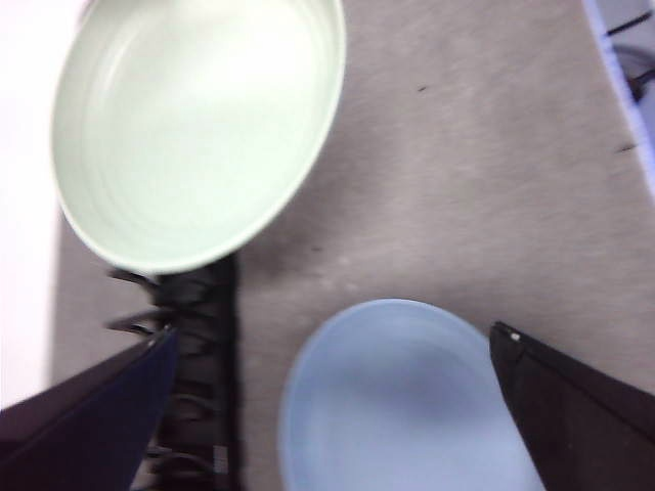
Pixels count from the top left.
**Compute the distance between the fingertips and the blue plate @ (409, 400).**
Roughly 221 mm.

**How far must the end effector move forward until its tips are level with the green plate @ (195, 123)?**
Roughly 204 mm.

**How far do I shift left or right to line up with the green plate @ (195, 123)?**
Left by 93 mm.

**Point the gripper at the green plate @ (195, 123): going by the camera picture, up or down?**
Up.

